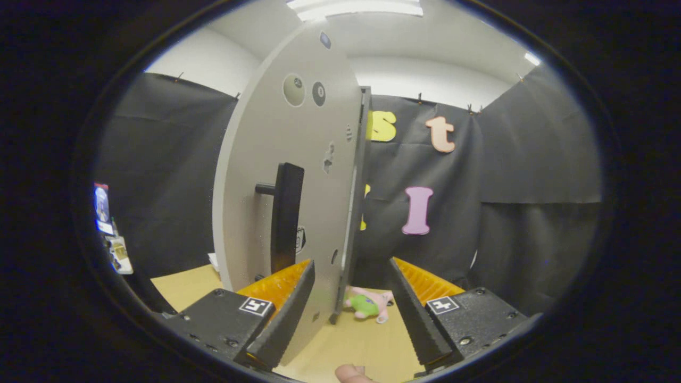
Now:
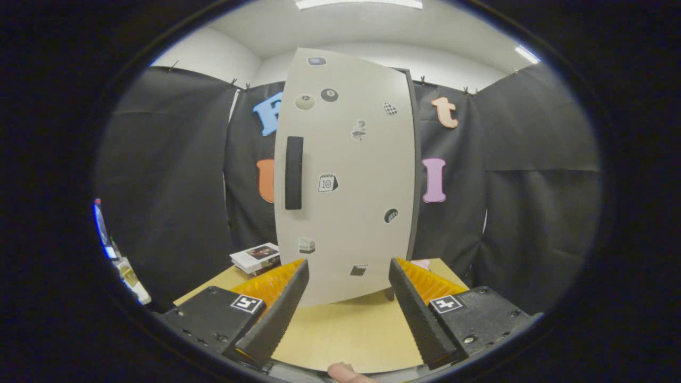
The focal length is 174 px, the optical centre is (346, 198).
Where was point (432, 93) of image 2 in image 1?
[429, 112]
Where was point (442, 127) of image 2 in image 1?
[435, 151]
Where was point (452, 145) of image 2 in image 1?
[444, 172]
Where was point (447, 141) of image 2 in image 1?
[439, 167]
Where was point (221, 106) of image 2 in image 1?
[224, 118]
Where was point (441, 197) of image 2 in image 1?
[424, 229]
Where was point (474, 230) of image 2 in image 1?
[460, 265]
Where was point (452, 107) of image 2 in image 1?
[450, 128]
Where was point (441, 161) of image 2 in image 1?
[428, 191]
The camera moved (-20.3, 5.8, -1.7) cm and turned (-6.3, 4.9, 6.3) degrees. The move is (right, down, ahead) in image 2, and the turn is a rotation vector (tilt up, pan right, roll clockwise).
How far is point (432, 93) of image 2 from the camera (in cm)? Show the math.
In image 1: (429, 112)
Lens distortion: too large to triangulate
Depth ~ 83.9 cm
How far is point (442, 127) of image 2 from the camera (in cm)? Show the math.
In image 1: (435, 151)
Lens distortion: too large to triangulate
Depth ~ 85.9 cm
